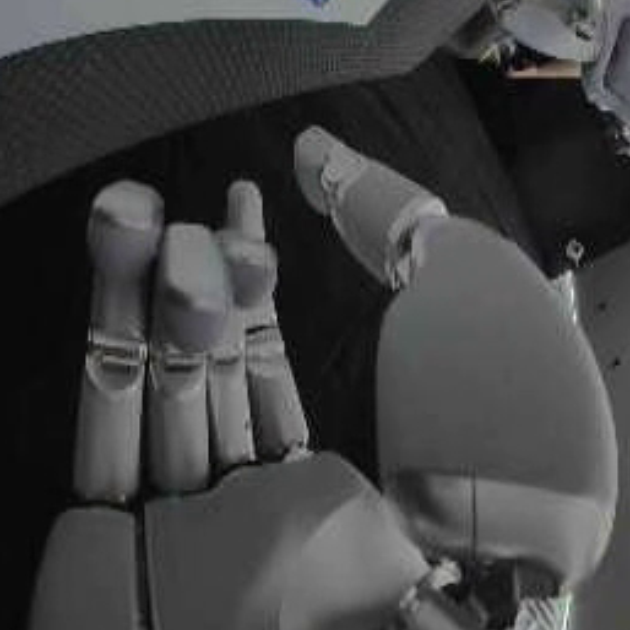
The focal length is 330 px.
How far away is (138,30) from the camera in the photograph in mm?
140

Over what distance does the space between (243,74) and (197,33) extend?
9.6 centimetres

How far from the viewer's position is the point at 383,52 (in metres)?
0.466

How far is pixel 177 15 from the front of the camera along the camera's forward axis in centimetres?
15.0

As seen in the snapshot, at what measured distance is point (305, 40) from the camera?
28.3cm

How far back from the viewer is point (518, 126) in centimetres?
366.3

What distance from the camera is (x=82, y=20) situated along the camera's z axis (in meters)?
0.107

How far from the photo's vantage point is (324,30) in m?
0.289

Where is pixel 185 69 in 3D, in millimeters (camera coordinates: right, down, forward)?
(-96, -141, 202)

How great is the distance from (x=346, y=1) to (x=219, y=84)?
140 millimetres

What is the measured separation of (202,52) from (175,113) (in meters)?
0.062

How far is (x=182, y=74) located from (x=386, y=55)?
41.8 cm

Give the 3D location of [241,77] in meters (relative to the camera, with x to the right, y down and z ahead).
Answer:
(-0.069, -0.176, 0.269)

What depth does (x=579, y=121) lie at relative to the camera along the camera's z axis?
3.102 metres

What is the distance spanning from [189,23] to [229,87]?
0.358 ft

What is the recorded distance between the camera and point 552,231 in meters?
4.105

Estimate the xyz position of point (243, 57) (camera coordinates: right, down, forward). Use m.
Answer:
(-0.061, -0.174, 0.242)

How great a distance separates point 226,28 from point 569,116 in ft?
15.814
